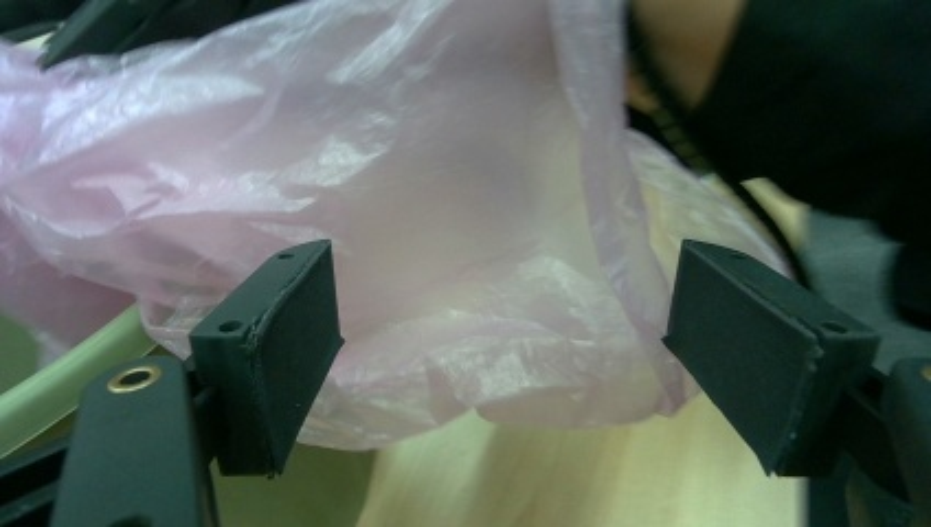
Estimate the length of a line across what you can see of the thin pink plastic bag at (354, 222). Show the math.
Actual size: about 20.0 cm
Opposite edges: (40, 253), (705, 189)
Apparent size = sqrt((705 - 40)^2 + (253 - 189)^2) = 668 px
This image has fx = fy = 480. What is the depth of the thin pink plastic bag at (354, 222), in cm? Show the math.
Distance = focal length * actual size / apparent size = 480 * 20.0 / 668 = 14.4 cm
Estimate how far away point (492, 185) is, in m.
0.151
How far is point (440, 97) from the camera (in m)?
0.142
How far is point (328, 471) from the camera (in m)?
0.239
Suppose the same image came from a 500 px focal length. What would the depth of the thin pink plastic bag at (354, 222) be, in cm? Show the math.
Distance = focal length * actual size / apparent size = 500 * 20.0 / 668 = 15.0 cm
